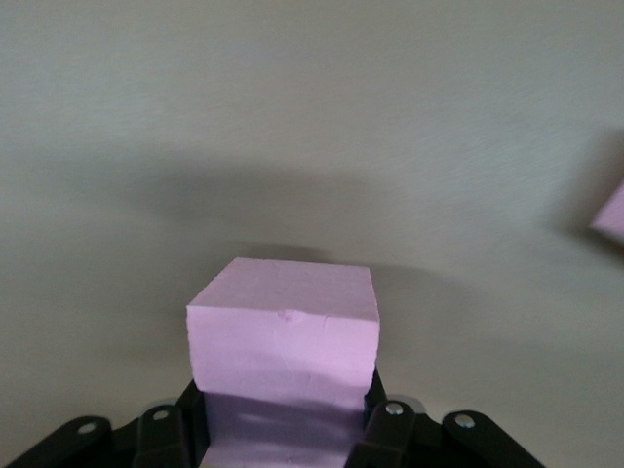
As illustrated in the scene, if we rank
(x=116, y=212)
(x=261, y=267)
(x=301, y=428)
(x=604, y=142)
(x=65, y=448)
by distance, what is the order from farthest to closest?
(x=116, y=212), (x=604, y=142), (x=261, y=267), (x=301, y=428), (x=65, y=448)

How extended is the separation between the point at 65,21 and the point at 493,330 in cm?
31.5

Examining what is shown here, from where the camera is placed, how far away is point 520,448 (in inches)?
3.70

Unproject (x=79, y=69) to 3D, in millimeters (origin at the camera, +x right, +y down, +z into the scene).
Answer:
(-142, -101, 226)

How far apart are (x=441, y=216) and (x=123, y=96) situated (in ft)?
0.665

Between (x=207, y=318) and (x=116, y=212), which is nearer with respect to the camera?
(x=207, y=318)

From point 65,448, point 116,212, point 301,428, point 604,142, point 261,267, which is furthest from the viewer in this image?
point 116,212

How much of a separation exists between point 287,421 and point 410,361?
13.1 centimetres

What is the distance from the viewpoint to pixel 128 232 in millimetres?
239

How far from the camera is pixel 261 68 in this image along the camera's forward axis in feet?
0.706

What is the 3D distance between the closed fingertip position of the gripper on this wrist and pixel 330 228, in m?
0.091

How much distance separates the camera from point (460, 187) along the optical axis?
8.42 inches

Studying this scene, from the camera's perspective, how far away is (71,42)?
0.224 m

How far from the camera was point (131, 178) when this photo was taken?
0.233m

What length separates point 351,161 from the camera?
21.8 centimetres

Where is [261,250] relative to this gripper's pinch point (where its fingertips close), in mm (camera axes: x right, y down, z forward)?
(-21, -51, 68)

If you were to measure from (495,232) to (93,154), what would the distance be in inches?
9.75

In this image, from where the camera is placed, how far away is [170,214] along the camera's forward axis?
0.234 m

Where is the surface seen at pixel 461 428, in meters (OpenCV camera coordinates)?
(0.040, 0.052, 0.102)

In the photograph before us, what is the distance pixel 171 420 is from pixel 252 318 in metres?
0.037

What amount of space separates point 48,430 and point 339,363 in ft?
0.883

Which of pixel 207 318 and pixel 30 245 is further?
pixel 30 245

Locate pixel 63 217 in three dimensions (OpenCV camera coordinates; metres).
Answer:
(-0.162, -0.011, 0.242)

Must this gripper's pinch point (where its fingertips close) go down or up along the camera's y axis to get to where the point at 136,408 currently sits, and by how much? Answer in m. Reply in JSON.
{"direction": "down", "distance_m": 0.059}

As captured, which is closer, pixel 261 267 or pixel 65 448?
pixel 65 448

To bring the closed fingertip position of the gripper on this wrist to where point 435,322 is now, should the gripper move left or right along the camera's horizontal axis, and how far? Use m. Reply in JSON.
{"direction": "right", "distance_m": 0.084}

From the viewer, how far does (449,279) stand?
22.2 centimetres
